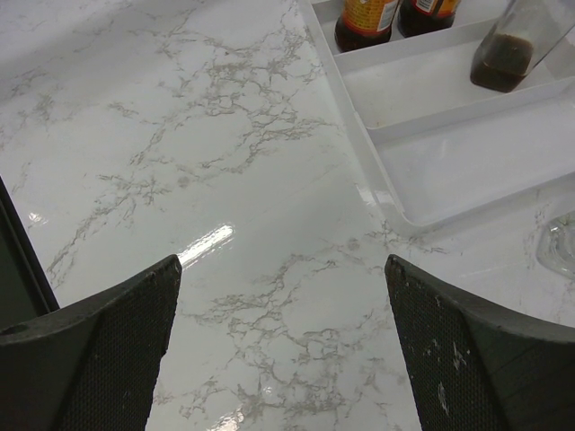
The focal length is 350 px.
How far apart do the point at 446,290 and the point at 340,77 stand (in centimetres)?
32.2

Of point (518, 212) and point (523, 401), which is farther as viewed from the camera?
point (518, 212)

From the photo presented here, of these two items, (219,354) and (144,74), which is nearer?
(219,354)

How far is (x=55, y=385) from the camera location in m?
0.070

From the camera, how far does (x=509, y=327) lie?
0.075m

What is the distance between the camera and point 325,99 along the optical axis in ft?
1.360

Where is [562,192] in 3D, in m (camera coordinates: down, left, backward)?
(-0.026, -0.302, -0.379)

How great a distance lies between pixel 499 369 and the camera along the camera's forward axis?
0.070 metres

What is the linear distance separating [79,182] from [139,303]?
33.8 centimetres

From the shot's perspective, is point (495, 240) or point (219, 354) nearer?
point (219, 354)

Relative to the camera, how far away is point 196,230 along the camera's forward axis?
36.8 centimetres

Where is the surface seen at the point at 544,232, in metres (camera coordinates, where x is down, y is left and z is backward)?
(0.017, -0.271, -0.364)

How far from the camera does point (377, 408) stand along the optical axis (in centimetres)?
31.7

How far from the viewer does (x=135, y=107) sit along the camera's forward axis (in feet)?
1.355

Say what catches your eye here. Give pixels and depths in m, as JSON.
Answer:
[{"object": "marble table", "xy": [207, 162], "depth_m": 0.391}]

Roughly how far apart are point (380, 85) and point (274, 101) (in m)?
0.127

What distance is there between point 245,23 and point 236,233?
0.278m

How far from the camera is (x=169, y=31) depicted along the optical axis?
0.446 metres
